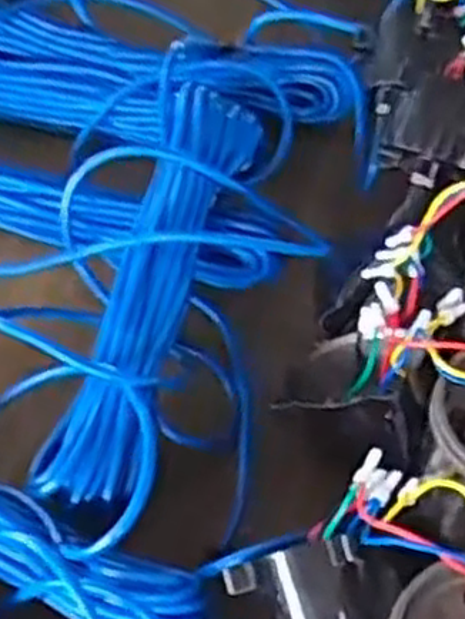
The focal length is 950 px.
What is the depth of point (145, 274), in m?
0.638
